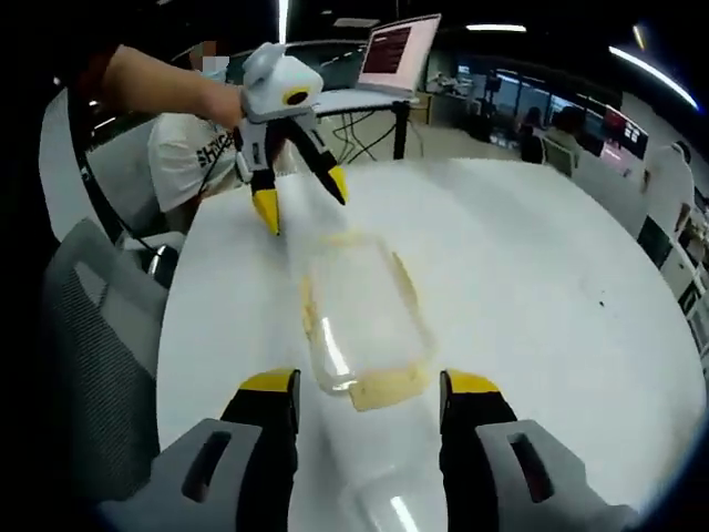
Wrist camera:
In the real scene, pixel (367, 413) and pixel (542, 252) are separated by 346mm, point to point.
From the viewpoint of this photo, pixel (503, 115) is 3191mm away.
Pixel (434, 167) is farther from the camera than pixel (367, 413) by 327mm.
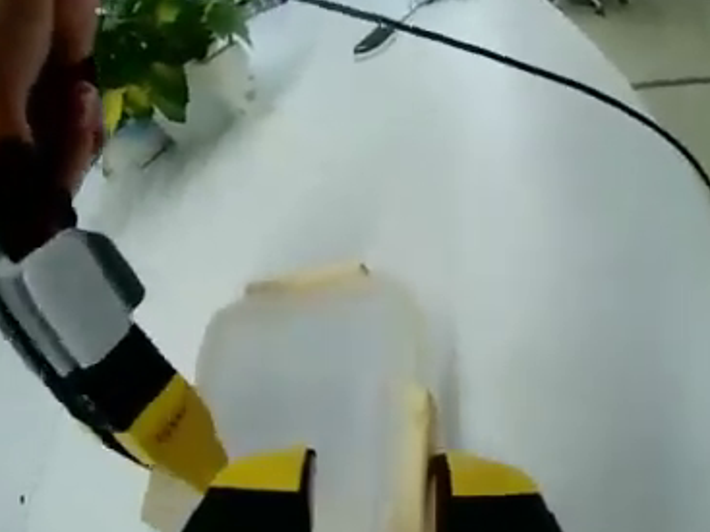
In the real scene, pixel (697, 453) and pixel (88, 196) are separated by 1048mm, point to point.
From the viewpoint of this photo, pixel (88, 196) is 789mm away.
